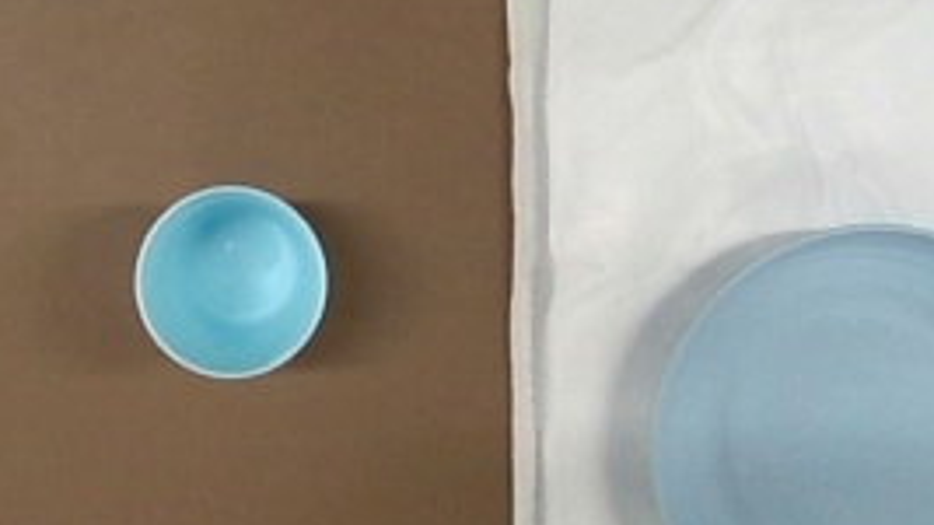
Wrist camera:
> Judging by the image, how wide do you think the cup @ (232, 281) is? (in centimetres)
8.0
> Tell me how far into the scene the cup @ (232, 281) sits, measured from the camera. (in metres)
0.595
